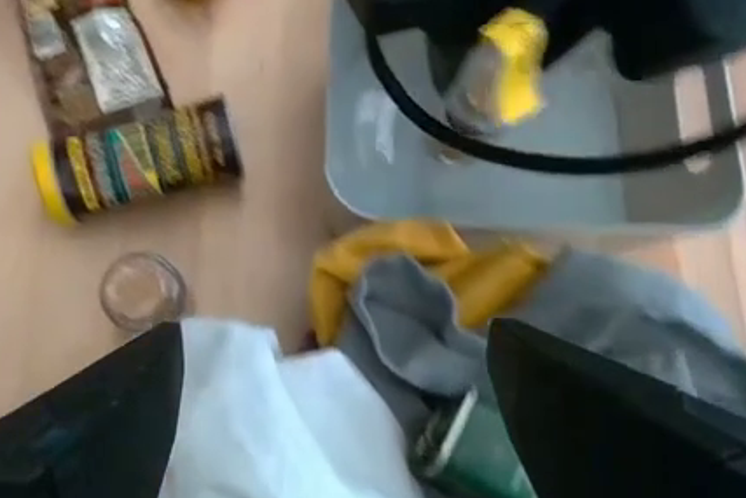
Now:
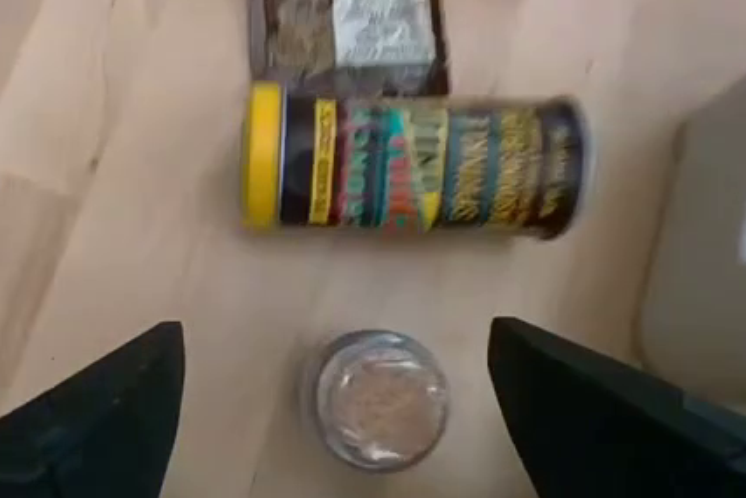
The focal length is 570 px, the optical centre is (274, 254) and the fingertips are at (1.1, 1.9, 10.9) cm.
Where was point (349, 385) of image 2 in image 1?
[116, 289]
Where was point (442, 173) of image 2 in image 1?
[152, 159]
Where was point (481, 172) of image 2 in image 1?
[171, 151]
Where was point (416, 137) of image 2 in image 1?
[130, 143]
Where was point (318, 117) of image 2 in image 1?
[70, 149]
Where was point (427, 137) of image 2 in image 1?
[136, 141]
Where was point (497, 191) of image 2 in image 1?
[185, 159]
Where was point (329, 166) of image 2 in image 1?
[86, 175]
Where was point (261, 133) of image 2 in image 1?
[42, 168]
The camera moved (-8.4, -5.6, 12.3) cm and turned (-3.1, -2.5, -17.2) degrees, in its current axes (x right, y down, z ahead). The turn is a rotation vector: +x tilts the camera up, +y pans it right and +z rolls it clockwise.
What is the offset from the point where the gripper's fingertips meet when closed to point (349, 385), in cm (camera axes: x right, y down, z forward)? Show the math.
Match in image 1: (116, 289)
Lens distortion: small
Without the rotation = (116, 289) rotated by (3.1, 2.5, 17.2) degrees = (143, 214)
Shift in x = 143 - 349 = -206 px
Pixels from centre = 143 - 274 = -131 px
Depth = (focal length * move right - pixels from centre * move ahead) / shift = (570 * (-8.4) - (-131) * 12.3) / (-206) = (-4788 - (-1611.3)) / (-206) = -3176.7 / (-206) = 15.4 cm
Right of the camera = (x - centre x) * depth / focal length = (349 - 274) * 15.4 / 570 = 2.0 cm
Down from the camera = (y - centre y) * depth / focal length = (385 - 254) * 15.4 / 570 = 3.5 cm
From the fingertips = (right, down, depth) - fingertips = (2.0, 3.5, 15.4) - (1.1, 1.9, 10.9) = (0.9, 1.6, 4.5) cm
If I closed now, would that point be between the fingertips? no
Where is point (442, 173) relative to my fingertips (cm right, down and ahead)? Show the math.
Match in image 1: (152, 159)
Lens distortion: small
Without the rotation = (152, 159) rotated by (3.1, 2.5, 17.2) degrees = (214, 100)
Shift in x = 214 - 442 = -228 px
Pixels from centre = 214 - 274 = -60 px
Depth = (focal length * move right - pixels from centre * move ahead) / shift = (570 * (-8.4) - (-60) * 12.3) / (-228) = (-4788 - (-738)) / (-228) = -4050 / (-228) = 17.8 cm
Right of the camera = (x - centre x) * depth / focal length = (442 - 274) * 17.8 / 570 = 5.2 cm
Down from the camera = (y - centre y) * depth / focal length = (173 - 254) * 17.8 / 570 = -2.5 cm
From the fingertips = (right, down, depth) - fingertips = (5.2, -2.5, 17.8) - (1.1, 1.9, 10.9) = (4.1, -4.4, 6.9) cm
If I closed now, would that point be between the fingertips? no
